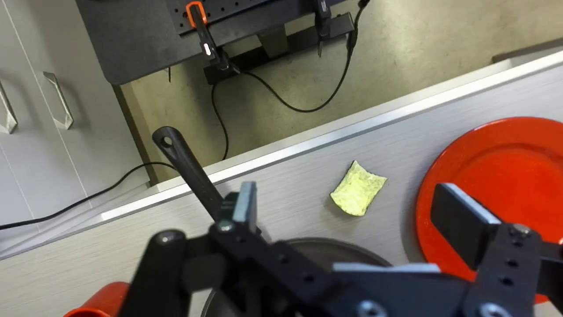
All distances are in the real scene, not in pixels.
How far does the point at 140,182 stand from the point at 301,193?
1004 millimetres

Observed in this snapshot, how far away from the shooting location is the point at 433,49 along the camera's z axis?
135.4 centimetres

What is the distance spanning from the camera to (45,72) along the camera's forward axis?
95.8 cm

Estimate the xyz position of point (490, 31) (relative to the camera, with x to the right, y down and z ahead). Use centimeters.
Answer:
(85.9, -52.5, 132.9)

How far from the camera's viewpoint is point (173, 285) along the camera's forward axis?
87mm

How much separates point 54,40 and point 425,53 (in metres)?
1.382

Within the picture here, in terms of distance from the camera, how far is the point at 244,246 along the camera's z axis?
102 millimetres

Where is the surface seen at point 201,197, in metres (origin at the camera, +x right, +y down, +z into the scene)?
(-0.098, 0.047, 0.393)

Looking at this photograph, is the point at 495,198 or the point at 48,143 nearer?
the point at 495,198

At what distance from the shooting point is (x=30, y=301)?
0.516 meters

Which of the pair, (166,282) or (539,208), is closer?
(166,282)

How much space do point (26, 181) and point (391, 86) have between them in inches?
50.95

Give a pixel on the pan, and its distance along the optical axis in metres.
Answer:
(332,251), 0.463 metres

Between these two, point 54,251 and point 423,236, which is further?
point 54,251

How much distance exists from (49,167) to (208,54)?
606mm

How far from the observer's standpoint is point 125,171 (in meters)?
1.199

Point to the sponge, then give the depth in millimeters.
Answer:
(358, 189), 441 millimeters

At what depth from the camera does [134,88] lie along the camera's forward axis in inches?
57.01

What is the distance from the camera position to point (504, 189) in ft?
1.417
